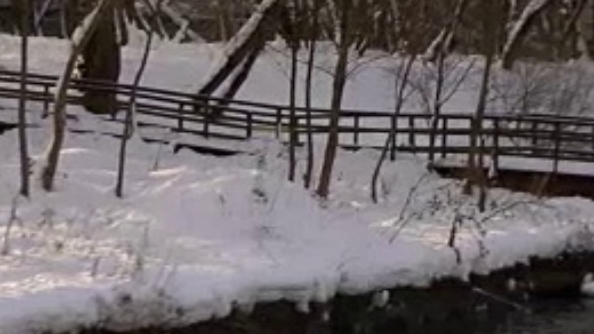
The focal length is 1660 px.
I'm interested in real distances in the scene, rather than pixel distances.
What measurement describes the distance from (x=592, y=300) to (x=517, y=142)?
29.0ft

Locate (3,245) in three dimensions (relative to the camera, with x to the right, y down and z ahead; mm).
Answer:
(-3913, 1052, 22251)

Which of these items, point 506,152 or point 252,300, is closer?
point 252,300

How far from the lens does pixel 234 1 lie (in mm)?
45009

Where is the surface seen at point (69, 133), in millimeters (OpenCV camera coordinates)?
(-4426, -644, 32497)

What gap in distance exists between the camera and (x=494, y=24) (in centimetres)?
3644

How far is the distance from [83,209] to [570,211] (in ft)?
32.9

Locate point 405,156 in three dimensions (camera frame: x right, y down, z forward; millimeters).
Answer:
(2269, -215, 34643)

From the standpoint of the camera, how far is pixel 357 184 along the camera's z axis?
3198 cm

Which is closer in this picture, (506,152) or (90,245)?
(90,245)

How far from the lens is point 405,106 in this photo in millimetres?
41245

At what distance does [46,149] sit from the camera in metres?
29.7

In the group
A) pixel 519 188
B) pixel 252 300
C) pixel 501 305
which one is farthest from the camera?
pixel 519 188

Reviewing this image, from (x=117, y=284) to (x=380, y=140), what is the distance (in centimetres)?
1741

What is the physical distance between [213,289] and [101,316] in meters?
2.00

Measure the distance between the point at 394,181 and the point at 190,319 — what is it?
12.1 meters

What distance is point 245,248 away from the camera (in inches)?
953

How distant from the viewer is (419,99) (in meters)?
41.1

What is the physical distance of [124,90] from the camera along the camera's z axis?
32.9m

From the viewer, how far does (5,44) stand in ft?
148

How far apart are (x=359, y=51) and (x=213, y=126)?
12.4 ft

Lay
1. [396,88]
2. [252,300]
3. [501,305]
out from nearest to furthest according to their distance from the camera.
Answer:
[252,300] → [501,305] → [396,88]
